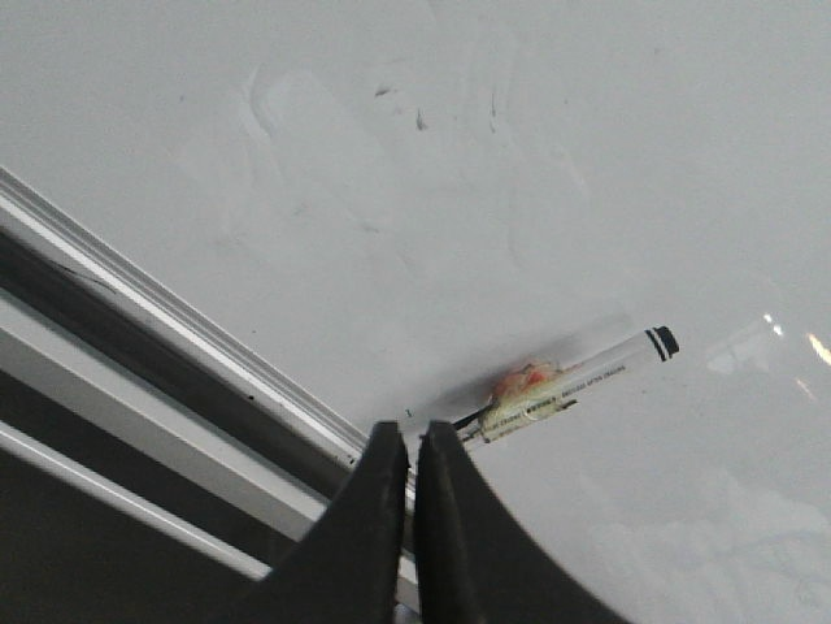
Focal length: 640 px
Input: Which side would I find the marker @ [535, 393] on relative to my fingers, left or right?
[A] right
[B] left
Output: A
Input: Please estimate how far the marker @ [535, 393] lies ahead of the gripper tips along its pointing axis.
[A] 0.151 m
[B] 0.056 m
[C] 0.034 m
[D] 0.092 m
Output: A
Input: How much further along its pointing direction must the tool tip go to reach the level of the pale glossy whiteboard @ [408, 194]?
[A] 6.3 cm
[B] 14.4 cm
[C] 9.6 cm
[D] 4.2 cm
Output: B
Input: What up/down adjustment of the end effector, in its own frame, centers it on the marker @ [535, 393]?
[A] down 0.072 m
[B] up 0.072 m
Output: A
